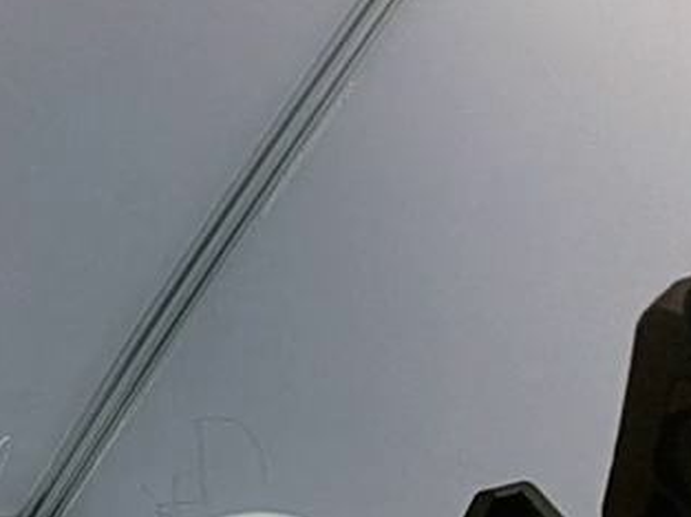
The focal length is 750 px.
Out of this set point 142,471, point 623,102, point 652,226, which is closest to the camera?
point 652,226

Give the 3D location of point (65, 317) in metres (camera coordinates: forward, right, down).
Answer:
(0.704, -0.278, 0.056)

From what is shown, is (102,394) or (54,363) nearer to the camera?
(54,363)

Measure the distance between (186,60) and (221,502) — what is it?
0.443 m

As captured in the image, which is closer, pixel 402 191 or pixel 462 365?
pixel 462 365

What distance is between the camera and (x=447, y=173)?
75.9 centimetres

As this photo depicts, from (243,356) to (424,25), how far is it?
424mm

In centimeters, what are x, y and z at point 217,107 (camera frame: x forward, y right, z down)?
(75.0, -12.9, -15.6)

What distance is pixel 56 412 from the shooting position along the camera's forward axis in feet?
2.456

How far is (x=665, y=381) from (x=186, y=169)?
2.295 feet

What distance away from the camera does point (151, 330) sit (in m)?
0.802

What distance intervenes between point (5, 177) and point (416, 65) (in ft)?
1.495

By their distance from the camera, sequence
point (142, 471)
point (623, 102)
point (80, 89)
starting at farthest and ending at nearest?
point (142, 471) > point (623, 102) > point (80, 89)

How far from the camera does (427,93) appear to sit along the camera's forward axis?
0.797 m

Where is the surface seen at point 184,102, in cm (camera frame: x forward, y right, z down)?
(70.9, -15.5, -15.4)

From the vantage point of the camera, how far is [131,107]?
65.9 cm

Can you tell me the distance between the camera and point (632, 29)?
733 mm

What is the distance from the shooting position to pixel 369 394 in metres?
0.715

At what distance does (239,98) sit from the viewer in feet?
2.525

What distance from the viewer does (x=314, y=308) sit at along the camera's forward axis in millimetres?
764

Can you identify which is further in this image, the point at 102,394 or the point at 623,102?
the point at 102,394

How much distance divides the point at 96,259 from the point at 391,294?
29.4 cm

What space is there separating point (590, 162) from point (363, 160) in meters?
0.240
